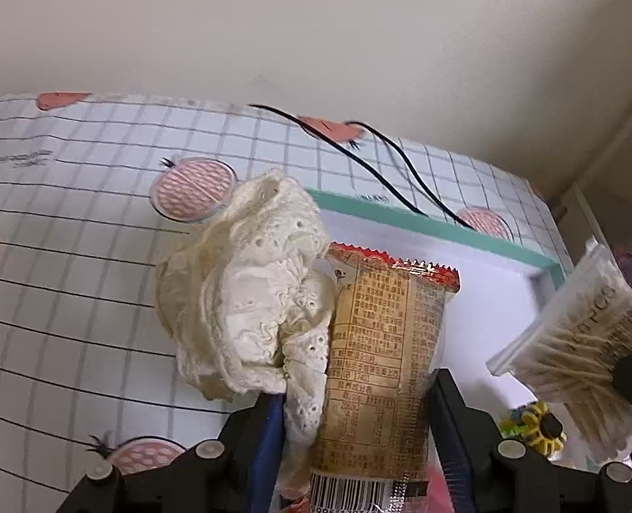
With the point at (566,512) set to zero depth, the point at (373,180) sits at 27.7 centimeters.
The point at (367,316) sits 11.4 centimeters from the camera.
In camera coordinates, the point at (415,254) has a depth of 28.0 centimeters.
Between the point at (452,331) and the point at (580,322), the lens is nearest to the point at (580,322).
The point at (385,35) lies at roughly 32.8 centimeters from the camera.
The point at (373,180) and the point at (385,35) sit about 15.5 centimeters from each other.
